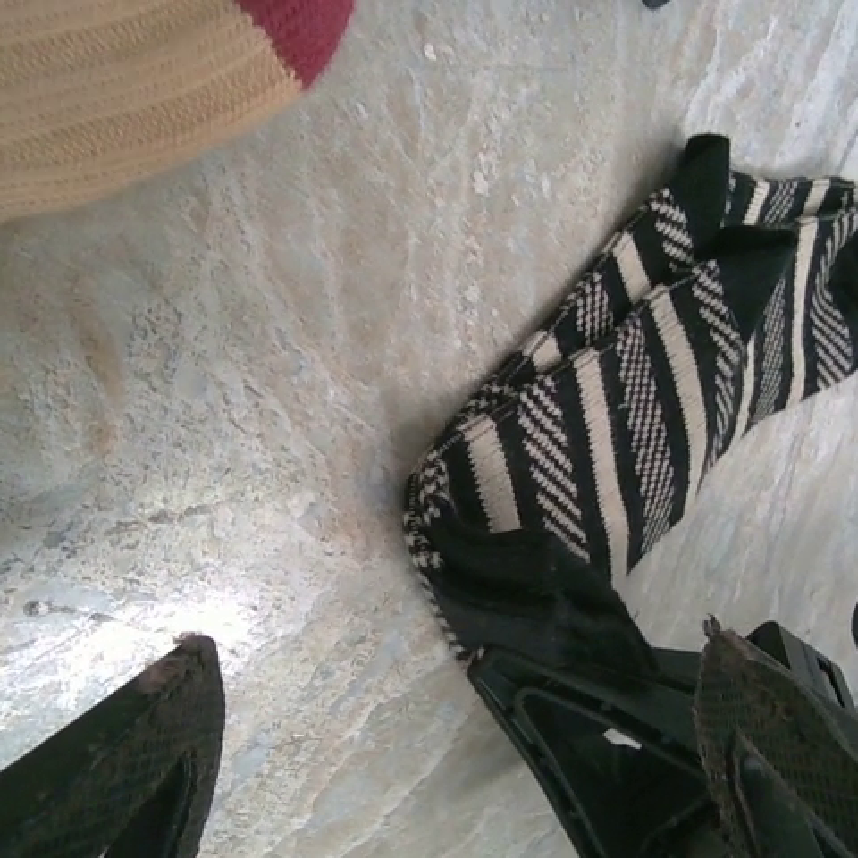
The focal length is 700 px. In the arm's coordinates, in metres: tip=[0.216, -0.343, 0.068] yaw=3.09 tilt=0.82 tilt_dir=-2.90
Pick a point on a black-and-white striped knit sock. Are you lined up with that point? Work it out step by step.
Black-and-white striped knit sock: at (746, 290)
Spot straight below the gripper: (240, 545)
Gap right in the picture ~ 0.165 m
Gap up in the picture ~ 0.041 m
Picture right, in the arm's axes = (cos(yaw), sin(yaw)) = (cos(3.09), sin(3.09)) = (-0.999, 0.052)
Picture up, in the arm's axes = (-sin(yaw), cos(yaw)) = (-0.052, -0.999)
Move = gap right * picture right + gap up * picture up = 0.165 * (-0.999, 0.052) + 0.041 * (-0.052, -0.999) = (-0.167, -0.032) m
Target = tip + move = (0.216, -0.343) + (-0.167, -0.032) = (0.049, -0.375) m
Distance to move = sqrt((-0.167)**2 + (-0.032)**2) = 0.170 m
Lined up (within 0.02 m)? 0.170 >= 0.02, so no
